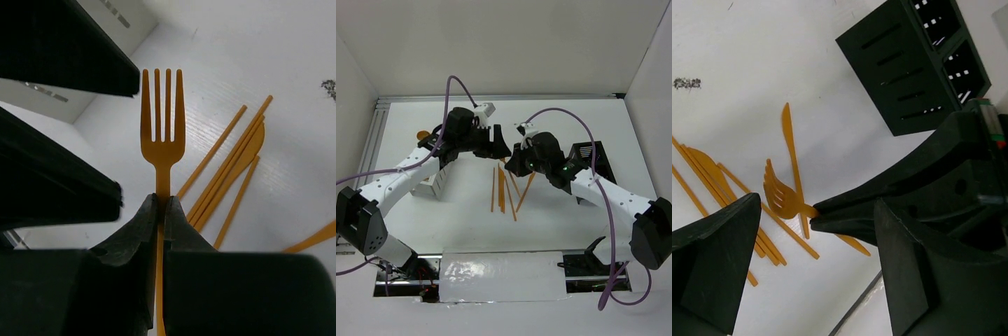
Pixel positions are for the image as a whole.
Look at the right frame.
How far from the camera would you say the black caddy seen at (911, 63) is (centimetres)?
36.7 cm
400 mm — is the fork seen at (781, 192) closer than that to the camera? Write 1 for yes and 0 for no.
1
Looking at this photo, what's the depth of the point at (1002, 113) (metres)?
0.140 m
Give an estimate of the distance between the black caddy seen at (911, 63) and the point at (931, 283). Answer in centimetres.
34.9 cm
